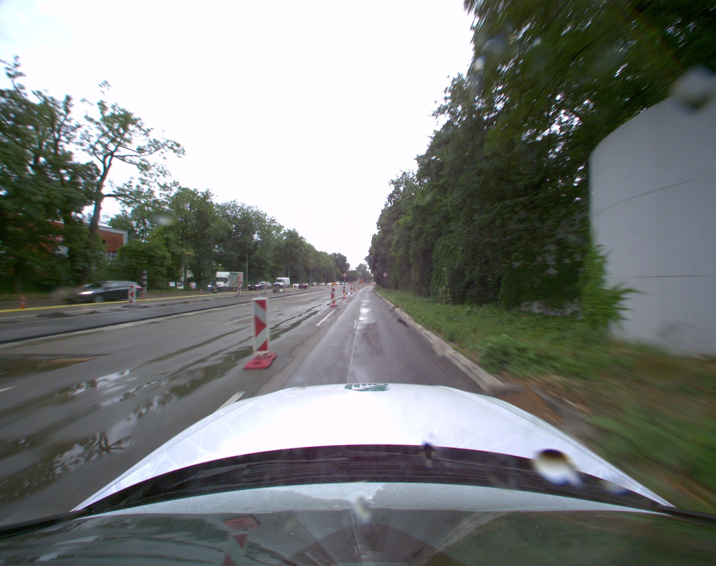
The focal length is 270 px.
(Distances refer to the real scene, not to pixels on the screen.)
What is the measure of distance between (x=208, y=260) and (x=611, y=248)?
168 feet

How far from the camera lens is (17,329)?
26.9 feet

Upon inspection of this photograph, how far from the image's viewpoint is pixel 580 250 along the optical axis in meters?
7.35

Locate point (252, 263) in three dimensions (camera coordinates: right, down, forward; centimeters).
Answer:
(-2307, -370, 5610)

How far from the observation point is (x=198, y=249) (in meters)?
40.6

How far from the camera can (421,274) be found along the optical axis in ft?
78.5

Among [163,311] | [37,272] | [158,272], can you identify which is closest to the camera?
[163,311]

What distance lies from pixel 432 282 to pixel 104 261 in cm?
2884

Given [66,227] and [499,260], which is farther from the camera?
[66,227]

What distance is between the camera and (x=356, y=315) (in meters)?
12.5

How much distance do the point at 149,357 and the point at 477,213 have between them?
11.4m

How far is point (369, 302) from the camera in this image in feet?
70.6

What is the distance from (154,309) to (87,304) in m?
6.39

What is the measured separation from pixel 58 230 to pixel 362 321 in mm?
24163

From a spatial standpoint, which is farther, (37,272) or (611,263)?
(37,272)

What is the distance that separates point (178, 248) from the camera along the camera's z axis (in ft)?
114

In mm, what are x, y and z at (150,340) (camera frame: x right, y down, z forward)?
(-5587, 1544, 7059)

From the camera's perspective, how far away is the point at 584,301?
259 inches

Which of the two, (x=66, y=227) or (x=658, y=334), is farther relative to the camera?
(x=66, y=227)

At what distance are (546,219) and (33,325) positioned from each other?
755 inches

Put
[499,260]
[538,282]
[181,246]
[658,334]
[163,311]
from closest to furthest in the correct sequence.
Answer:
[658,334] < [538,282] < [499,260] < [163,311] < [181,246]

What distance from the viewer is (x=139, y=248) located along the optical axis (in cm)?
2869

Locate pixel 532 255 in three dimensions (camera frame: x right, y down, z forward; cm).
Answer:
(733, -110, 1160)
